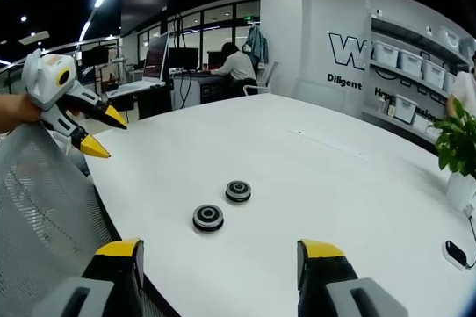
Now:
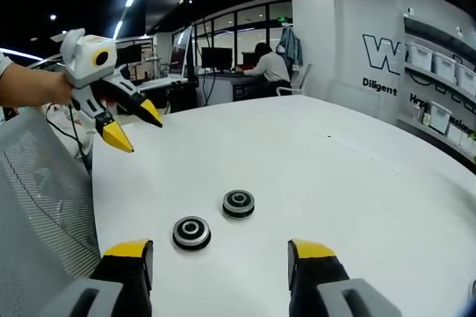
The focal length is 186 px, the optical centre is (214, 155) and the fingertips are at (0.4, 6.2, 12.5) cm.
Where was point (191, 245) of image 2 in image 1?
[209, 227]
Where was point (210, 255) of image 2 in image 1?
[225, 233]
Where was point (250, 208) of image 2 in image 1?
[248, 194]
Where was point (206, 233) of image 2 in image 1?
[221, 216]
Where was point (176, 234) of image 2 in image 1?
[196, 218]
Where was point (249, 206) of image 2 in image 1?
[247, 193]
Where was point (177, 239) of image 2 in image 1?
[197, 222]
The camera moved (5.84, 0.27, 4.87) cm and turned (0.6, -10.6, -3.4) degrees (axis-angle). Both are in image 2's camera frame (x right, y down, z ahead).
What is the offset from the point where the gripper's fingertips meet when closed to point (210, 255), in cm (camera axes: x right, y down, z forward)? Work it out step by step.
Match in image 1: (225, 233)
Lens distortion: large, but it mostly cancels out here
With the camera's turn undone = (225, 233) rotated by (-0.6, 10.6, 3.4) degrees = (256, 239)
Disparity in x = 256 - 210 = 46 px
Pixels from centre = 256 - 214 = 42 px
Depth = (focal length * move right - pixels from centre * move ahead) / disparity = (186 * 5.84 - 42 * 4.87) / 46 = (1086.24 - 204.54) / 46 = 881.7 / 46 = 19.2 cm
Right of the camera ≈ -0.5 cm
Down from the camera ≈ 11.5 cm
Offset = (right, down, depth) - fingertips = (-0.5, 11.5, 19.2) - (0.4, 6.2, 12.5) = (-0.9, 5.3, 6.7) cm
If I closed now, would that point be between the fingertips? no
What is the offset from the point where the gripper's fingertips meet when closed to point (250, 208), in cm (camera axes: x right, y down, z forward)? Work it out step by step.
Match in image 1: (248, 194)
Lens distortion: small
With the camera's turn undone = (248, 194) rotated by (-0.6, 10.6, 3.4) degrees = (283, 201)
Disparity in x = 283 - 250 = 33 px
Pixels from centre = 283 - 214 = 69 px
Depth = (focal length * move right - pixels from centre * move ahead) / disparity = (186 * 5.84 - 69 * 4.87) / 33 = (1086.24 - 336.03) / 33 = 750.21 / 33 = 22.7 cm
Right of the camera ≈ 4.6 cm
Down from the camera ≈ 6.8 cm
Offset = (right, down, depth) - fingertips = (4.6, 6.8, 22.7) - (0.4, 6.2, 12.5) = (4.2, 0.6, 10.2) cm
If I closed now, would that point be between the fingertips? no
